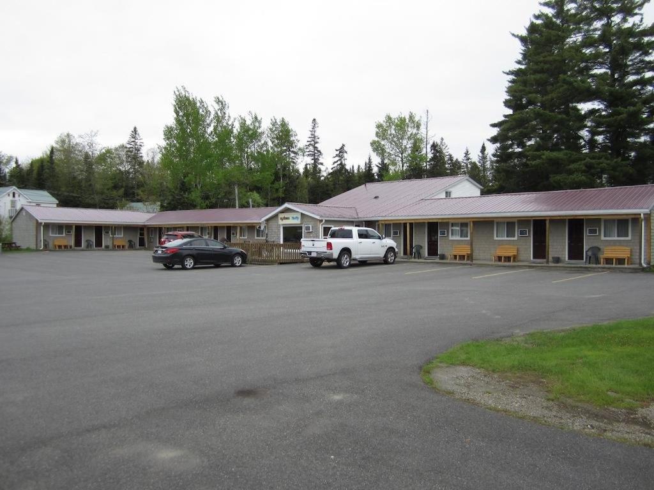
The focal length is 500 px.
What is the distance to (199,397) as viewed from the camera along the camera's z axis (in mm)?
5402

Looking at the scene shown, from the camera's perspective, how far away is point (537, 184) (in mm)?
44875

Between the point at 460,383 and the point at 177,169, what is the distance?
54076mm

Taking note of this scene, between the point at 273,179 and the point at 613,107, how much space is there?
125 feet

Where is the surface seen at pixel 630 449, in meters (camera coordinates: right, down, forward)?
(2.56, 1.73, 4.22)

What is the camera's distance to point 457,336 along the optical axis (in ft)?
27.9

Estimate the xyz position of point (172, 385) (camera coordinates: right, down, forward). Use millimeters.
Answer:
(-1798, 1634, 5812)

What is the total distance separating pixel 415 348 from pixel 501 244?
2168 centimetres

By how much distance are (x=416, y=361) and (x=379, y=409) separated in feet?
6.55

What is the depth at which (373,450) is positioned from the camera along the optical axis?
412cm

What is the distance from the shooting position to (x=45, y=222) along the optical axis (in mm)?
43844

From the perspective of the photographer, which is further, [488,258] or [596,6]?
[596,6]

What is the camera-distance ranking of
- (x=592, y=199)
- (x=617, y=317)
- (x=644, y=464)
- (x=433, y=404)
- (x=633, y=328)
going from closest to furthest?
(x=644, y=464) < (x=433, y=404) < (x=633, y=328) < (x=617, y=317) < (x=592, y=199)

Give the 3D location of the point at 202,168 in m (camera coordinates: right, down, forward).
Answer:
(-14.07, -8.60, 56.19)

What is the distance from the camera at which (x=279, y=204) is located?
66.4 metres

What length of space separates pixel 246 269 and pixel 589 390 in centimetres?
1959

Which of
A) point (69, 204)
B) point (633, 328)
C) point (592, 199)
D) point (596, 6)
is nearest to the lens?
point (633, 328)

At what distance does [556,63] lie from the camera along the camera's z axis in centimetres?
4059

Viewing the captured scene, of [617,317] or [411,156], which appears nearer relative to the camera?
[617,317]

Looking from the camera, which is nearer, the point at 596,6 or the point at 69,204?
the point at 596,6

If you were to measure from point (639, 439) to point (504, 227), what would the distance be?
960 inches

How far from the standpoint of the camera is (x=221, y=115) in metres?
58.8

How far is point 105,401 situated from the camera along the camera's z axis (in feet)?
17.2
